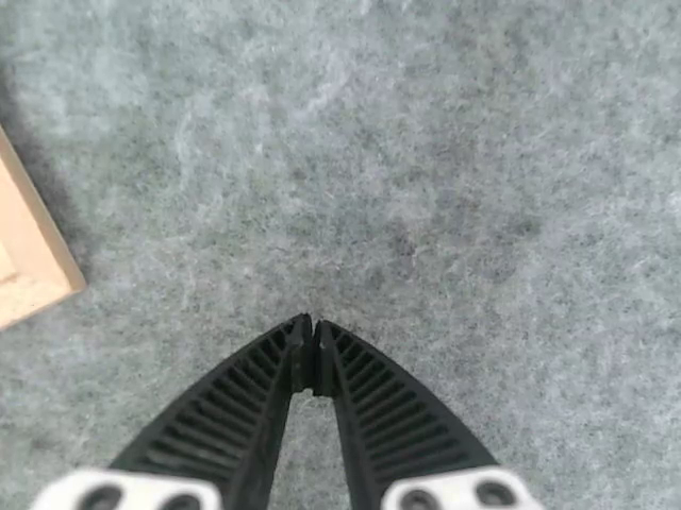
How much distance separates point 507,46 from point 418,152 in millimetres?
42

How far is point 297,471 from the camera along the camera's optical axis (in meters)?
0.143

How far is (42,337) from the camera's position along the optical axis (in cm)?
13.5

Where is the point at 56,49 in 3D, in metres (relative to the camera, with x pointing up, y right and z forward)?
(0.054, -0.075, 0.131)

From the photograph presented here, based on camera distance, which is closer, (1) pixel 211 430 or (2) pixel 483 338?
(1) pixel 211 430

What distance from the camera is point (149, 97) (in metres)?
0.134

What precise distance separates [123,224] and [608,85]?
0.150 metres

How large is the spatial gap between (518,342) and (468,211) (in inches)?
1.72

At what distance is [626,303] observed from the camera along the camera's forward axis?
0.154 meters

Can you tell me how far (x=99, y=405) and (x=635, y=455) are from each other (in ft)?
0.546

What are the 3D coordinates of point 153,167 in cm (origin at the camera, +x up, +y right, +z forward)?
(2.3, -5.1, 13.5)

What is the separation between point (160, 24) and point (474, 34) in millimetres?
90

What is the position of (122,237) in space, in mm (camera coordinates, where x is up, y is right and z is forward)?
(4, -59, 136)

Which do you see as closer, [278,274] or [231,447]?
[231,447]

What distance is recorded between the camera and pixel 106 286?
0.445ft

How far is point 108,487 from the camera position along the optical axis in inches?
2.87

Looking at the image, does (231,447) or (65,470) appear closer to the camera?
(231,447)

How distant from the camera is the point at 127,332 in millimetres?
137

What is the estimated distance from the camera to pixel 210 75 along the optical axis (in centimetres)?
13.6

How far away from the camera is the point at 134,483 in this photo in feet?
0.241

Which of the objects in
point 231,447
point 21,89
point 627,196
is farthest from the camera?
point 627,196

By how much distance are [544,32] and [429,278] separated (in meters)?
0.082

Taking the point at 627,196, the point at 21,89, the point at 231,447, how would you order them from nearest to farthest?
the point at 231,447 → the point at 21,89 → the point at 627,196
